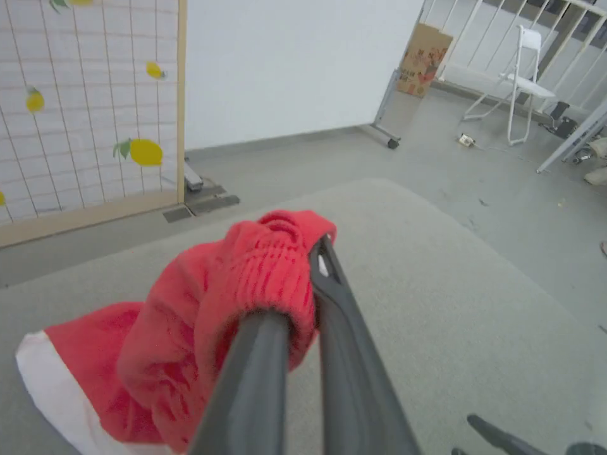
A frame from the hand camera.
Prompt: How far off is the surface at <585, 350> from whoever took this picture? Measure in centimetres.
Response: 44.7 cm

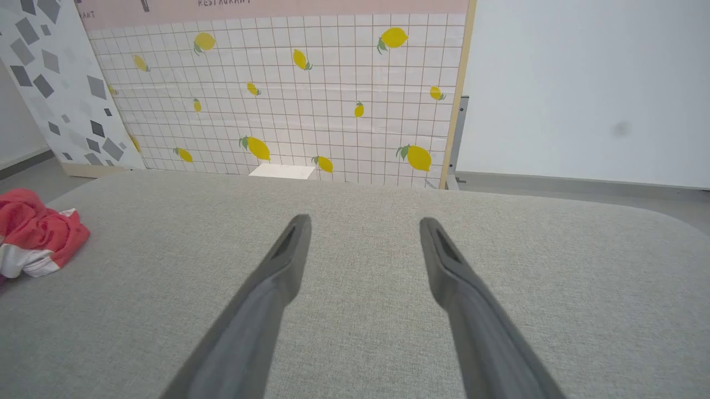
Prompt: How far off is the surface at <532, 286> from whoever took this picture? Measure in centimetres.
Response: 26.2 cm

